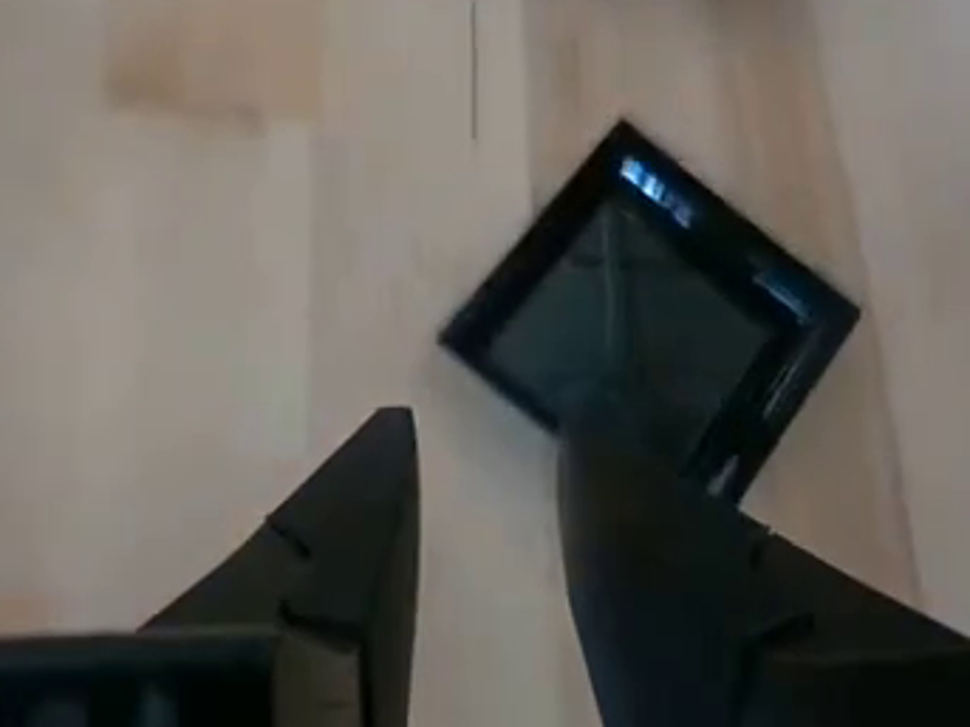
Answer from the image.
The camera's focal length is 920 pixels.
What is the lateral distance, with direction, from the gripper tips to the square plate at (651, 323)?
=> Roughly 3.6 centimeters to the right for the square plate at (651, 323).
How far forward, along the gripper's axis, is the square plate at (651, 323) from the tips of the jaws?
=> Approximately 7.2 centimeters.
